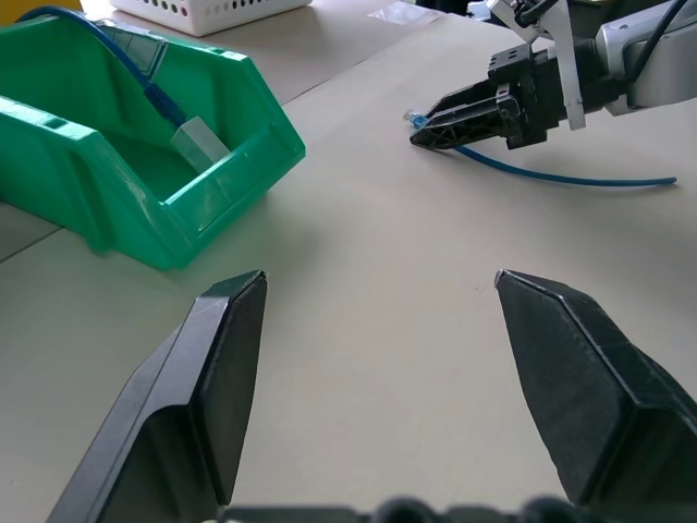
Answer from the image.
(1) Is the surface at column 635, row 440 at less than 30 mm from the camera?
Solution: No
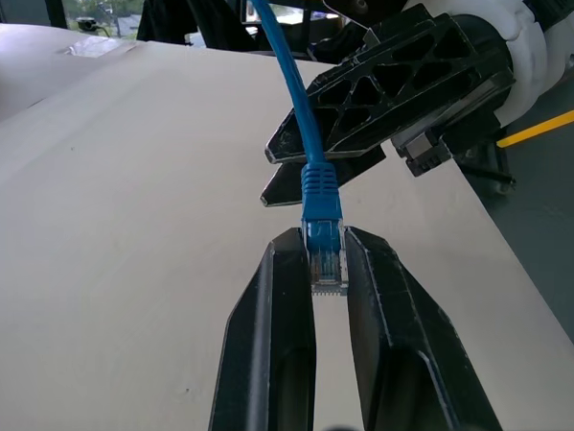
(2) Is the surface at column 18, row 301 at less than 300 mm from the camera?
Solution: Yes
